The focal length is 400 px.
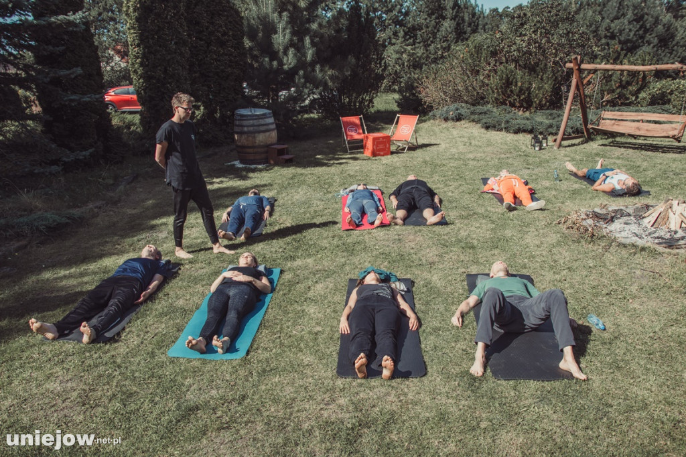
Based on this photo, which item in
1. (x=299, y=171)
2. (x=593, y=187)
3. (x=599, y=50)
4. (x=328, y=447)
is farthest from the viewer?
(x=599, y=50)

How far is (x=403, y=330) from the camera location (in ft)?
13.9

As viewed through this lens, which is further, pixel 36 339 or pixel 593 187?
pixel 593 187

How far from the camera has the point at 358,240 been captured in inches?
248

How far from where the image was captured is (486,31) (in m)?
25.4

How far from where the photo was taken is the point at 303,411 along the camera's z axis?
327 centimetres

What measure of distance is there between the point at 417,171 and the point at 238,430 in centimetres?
774

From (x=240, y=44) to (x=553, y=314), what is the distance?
1268 centimetres

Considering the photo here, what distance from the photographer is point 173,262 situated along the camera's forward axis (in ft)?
19.1

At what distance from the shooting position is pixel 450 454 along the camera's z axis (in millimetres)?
2854

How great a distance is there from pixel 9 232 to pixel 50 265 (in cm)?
161

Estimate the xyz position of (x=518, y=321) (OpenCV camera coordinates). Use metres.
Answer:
(1.76, 0.93, 4.02)

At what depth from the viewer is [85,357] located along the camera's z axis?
12.8 feet

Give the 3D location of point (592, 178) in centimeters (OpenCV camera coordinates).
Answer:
(526, -105, 841)

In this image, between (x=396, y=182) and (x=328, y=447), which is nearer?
(x=328, y=447)

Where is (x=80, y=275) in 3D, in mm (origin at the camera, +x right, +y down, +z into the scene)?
(-3647, 657, 5551)

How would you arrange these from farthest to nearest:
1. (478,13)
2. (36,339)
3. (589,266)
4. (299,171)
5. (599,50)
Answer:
(478,13) > (599,50) > (299,171) > (589,266) > (36,339)

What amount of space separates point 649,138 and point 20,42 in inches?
634

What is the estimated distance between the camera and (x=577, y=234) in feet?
20.1

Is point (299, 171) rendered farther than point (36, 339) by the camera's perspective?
Yes

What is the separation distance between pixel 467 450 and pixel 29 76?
396 inches

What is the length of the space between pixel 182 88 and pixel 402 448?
37.7 ft

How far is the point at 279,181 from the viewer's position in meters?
9.51
